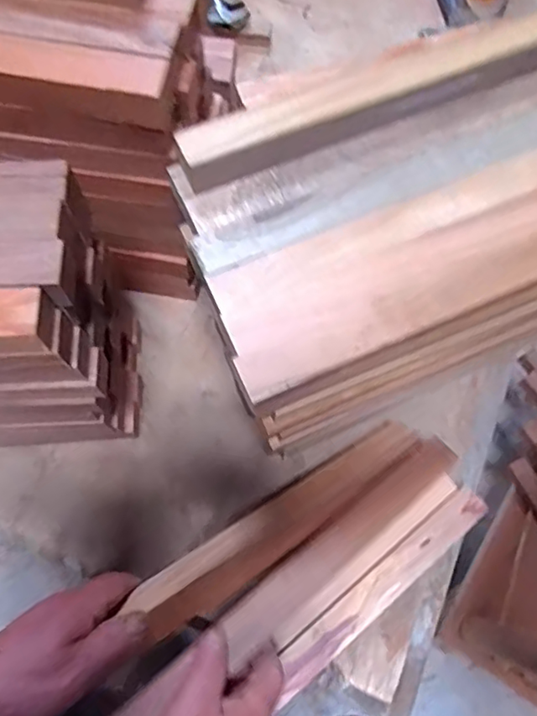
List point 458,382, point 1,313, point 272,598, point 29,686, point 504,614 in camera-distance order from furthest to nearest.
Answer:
point 504,614 > point 458,382 > point 272,598 > point 29,686 > point 1,313

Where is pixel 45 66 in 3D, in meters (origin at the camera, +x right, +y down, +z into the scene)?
(-0.140, -0.183, 0.353)

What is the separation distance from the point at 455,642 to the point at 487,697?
217mm

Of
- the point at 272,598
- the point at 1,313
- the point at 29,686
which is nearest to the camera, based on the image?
the point at 1,313

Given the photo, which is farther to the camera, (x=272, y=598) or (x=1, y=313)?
(x=272, y=598)

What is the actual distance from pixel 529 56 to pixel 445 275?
0.186 meters

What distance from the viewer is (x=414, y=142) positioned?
40.8cm

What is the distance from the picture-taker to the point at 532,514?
3.444ft

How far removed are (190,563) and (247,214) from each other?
0.887 feet

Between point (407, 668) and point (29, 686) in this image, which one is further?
point (407, 668)

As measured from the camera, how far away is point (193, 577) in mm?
441

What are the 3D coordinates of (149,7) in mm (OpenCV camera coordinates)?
(-77, -228, 364)

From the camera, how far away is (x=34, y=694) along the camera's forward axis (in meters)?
0.363

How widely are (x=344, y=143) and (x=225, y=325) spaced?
0.540 feet

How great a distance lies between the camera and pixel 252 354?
34.7cm

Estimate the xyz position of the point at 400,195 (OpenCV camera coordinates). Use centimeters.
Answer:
(9.1, -11.2, 39.0)

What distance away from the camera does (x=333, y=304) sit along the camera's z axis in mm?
363

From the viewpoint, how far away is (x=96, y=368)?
0.405 m

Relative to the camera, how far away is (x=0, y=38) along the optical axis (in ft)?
1.171

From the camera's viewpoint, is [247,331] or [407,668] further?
[407,668]

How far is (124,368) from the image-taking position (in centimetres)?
54.7

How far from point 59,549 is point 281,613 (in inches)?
9.31

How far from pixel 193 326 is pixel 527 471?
0.753 m
